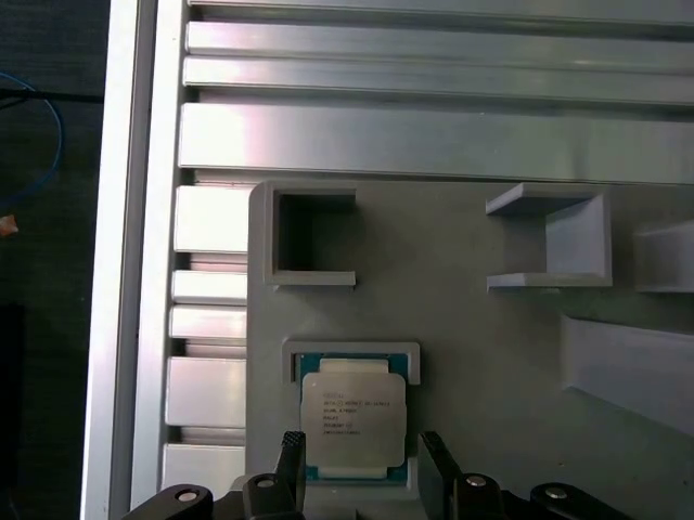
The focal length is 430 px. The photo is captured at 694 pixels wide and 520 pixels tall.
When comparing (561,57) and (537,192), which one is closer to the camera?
(537,192)

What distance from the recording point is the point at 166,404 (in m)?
0.196

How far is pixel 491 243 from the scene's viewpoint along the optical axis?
0.632 ft

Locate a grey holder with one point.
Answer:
(455,304)

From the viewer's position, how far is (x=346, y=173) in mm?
201

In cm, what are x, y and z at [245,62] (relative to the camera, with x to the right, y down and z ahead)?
(-4.8, -9.7, 20.2)

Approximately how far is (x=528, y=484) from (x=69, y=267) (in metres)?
1.157

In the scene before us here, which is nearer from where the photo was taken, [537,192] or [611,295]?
[537,192]

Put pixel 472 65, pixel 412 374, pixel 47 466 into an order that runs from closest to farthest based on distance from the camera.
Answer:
pixel 412 374 < pixel 472 65 < pixel 47 466

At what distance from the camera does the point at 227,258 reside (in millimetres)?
201

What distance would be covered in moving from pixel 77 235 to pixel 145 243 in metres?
1.034

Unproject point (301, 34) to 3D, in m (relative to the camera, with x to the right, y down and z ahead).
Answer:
(-0.022, -0.110, 0.203)

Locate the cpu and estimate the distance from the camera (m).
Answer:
(352, 416), 0.173 m

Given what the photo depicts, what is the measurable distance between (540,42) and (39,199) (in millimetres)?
1215

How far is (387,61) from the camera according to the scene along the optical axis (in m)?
0.203

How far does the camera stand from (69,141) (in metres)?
1.065

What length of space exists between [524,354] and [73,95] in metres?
1.189

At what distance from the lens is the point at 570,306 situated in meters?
0.192

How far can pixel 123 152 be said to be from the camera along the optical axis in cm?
19.8
